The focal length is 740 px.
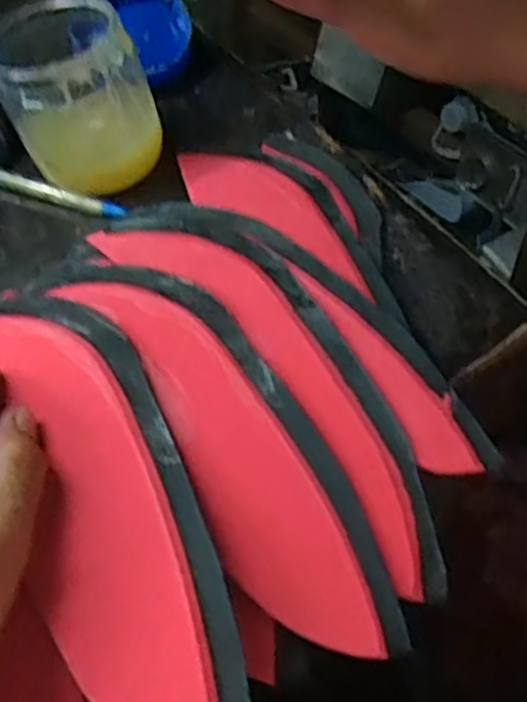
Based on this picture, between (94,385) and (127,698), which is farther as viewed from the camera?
(94,385)

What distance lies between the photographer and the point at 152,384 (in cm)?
30.8

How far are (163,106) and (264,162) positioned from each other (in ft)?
0.322

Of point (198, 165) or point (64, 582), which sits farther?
point (198, 165)

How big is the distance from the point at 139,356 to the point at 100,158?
0.488 ft

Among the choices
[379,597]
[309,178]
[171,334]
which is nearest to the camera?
[379,597]

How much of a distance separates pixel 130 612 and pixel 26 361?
0.116 m

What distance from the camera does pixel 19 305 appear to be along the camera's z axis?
0.346 metres

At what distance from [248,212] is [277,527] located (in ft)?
0.558

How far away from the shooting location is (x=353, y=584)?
0.911 feet

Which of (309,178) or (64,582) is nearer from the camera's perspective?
(64,582)

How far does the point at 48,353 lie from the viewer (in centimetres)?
31.8

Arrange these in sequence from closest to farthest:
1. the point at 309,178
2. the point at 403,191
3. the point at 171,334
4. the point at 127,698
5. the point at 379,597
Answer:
the point at 127,698 < the point at 379,597 < the point at 171,334 < the point at 309,178 < the point at 403,191

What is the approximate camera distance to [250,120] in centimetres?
45.3

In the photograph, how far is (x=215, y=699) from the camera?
0.811 feet

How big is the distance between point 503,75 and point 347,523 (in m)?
0.178

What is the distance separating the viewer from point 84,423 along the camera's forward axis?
0.293 m

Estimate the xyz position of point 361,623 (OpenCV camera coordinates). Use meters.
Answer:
(0.036, 0.099, 0.272)

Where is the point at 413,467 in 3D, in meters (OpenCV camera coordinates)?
(0.061, 0.047, 0.301)

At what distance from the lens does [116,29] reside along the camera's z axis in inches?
14.83

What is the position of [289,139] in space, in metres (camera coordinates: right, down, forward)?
(0.016, -0.124, 0.434)

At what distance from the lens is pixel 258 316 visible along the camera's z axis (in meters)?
0.329

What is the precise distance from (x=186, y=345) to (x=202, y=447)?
1.87 inches
